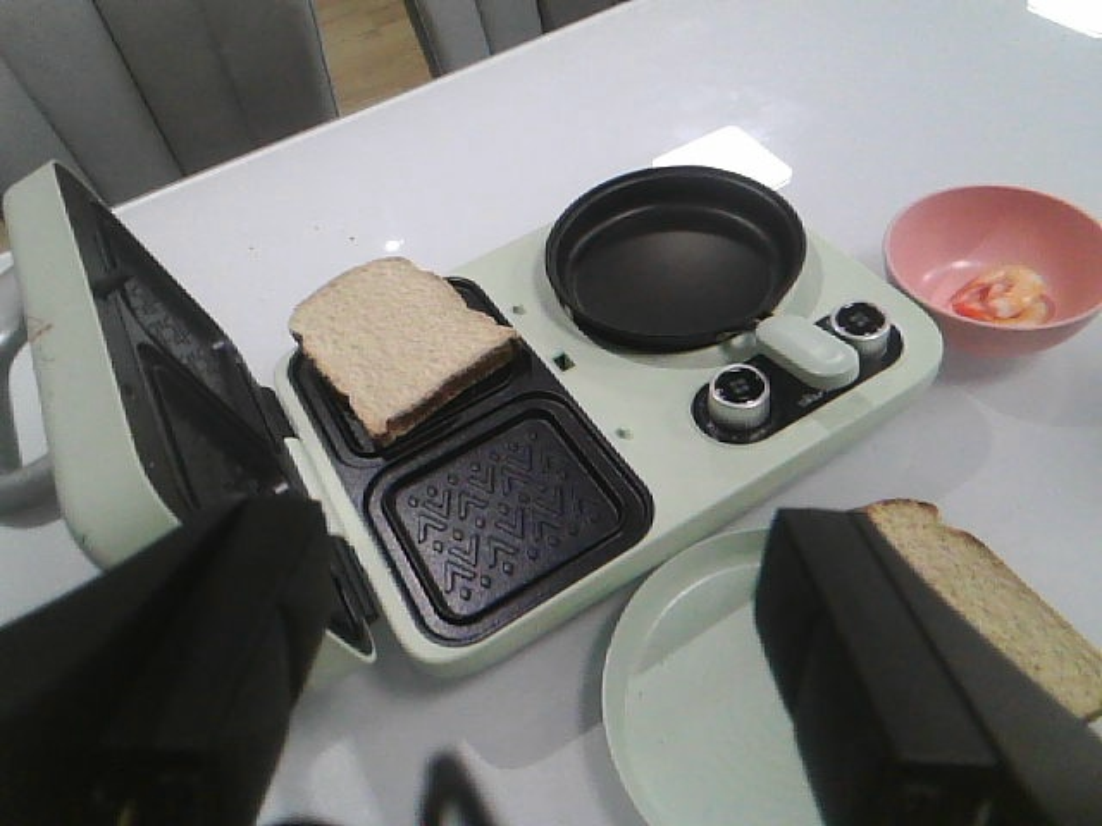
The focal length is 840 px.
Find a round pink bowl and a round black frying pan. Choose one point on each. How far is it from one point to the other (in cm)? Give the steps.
Round pink bowl: pixel (958, 233), depth ≈ 58.1 cm
Round black frying pan: pixel (672, 258), depth ≈ 57.0 cm
Difference across the image ≈ 19.7 cm
Depth difference = 58.1 − 57.0 = 1.1 cm
Distance = √(difference across the image² + depth difference²) = √(19.7² + 1.1²) = 19.7 cm
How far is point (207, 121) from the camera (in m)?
1.229
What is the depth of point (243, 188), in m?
0.793
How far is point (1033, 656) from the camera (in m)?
0.389
